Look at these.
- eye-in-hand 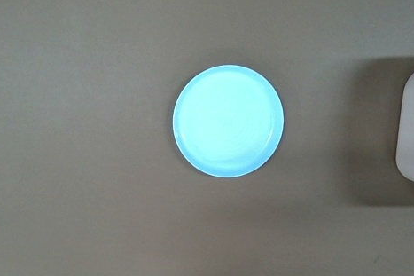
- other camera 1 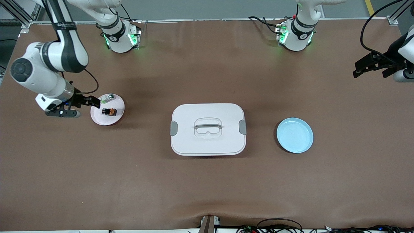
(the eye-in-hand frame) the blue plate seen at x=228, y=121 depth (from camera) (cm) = 59.1
